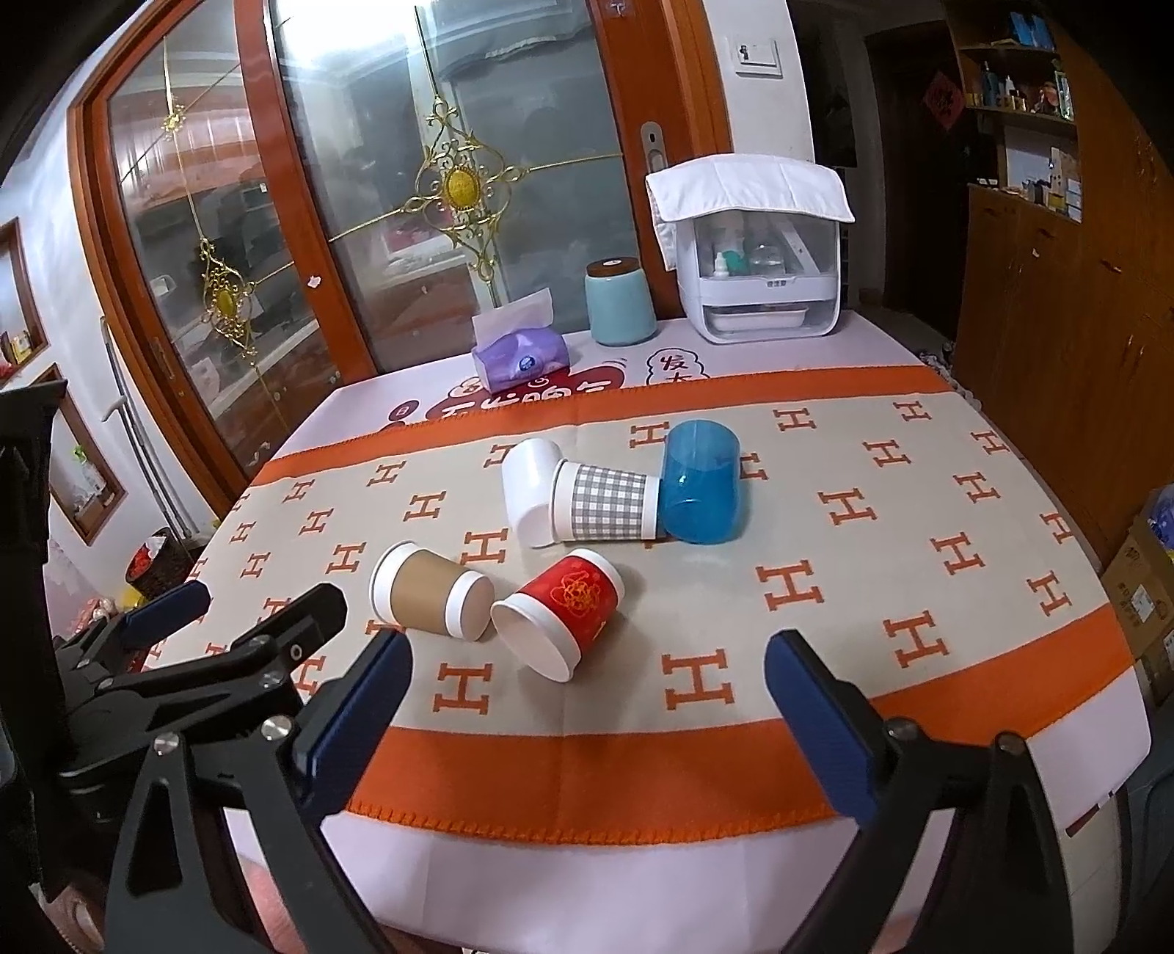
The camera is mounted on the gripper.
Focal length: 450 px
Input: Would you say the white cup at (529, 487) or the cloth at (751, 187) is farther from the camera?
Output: The cloth.
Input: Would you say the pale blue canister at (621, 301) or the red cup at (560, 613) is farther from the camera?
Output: The pale blue canister.
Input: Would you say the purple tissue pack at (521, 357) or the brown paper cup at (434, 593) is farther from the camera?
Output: The purple tissue pack.
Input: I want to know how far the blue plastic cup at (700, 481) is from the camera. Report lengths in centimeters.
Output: Roughly 35.0 cm.
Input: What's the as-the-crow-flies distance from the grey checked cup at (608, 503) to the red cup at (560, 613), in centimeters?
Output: Roughly 10.9 cm.
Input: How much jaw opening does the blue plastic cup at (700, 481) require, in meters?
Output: Roughly 0.067 m.
